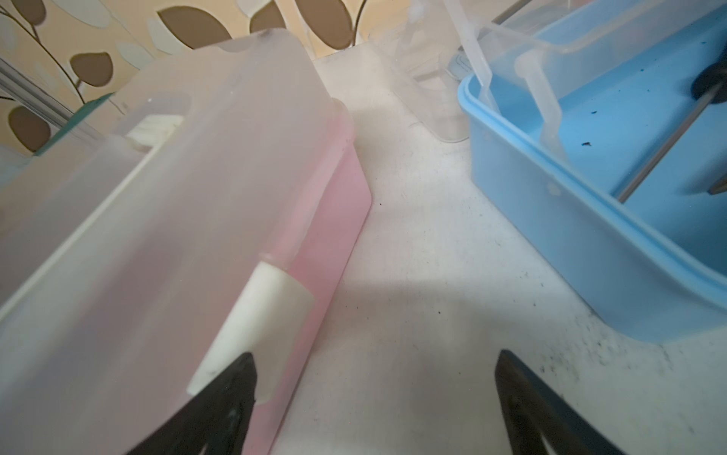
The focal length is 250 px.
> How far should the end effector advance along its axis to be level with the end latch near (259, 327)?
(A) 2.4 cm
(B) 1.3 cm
B
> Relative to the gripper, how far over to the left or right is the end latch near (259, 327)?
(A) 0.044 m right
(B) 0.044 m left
B
